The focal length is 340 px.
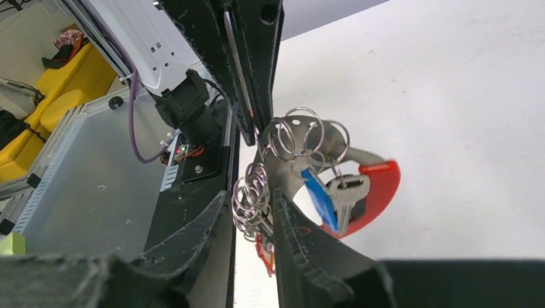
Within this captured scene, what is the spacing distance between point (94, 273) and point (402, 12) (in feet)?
2.408

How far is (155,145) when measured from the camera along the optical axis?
66.9 cm

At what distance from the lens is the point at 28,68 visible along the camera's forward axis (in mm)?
2664

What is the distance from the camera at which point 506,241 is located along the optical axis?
331 millimetres

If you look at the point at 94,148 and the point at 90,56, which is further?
the point at 90,56

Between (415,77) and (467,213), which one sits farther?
(415,77)

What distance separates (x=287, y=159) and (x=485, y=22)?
541 mm

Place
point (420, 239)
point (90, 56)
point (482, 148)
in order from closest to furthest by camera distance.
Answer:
point (420, 239)
point (482, 148)
point (90, 56)

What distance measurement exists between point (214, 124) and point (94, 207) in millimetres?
278

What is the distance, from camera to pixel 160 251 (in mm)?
80

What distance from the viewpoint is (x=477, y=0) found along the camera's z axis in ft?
1.952

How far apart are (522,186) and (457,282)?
409mm

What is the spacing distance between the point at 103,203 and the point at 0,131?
2.116m

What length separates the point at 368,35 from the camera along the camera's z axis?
25.50 inches

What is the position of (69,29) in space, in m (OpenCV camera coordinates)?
(-1.900, -1.161, 3.013)

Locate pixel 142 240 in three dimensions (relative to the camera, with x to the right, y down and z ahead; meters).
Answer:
(-0.204, 0.135, 0.509)

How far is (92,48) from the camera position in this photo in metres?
2.783

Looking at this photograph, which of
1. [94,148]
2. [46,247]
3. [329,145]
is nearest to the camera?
[329,145]

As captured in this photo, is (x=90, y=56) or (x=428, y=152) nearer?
(x=428, y=152)

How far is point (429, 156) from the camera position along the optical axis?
1.392 feet

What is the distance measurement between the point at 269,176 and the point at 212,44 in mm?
76

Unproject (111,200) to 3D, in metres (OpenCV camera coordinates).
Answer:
(-0.301, 0.087, 0.605)

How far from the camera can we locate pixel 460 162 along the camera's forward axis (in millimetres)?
404
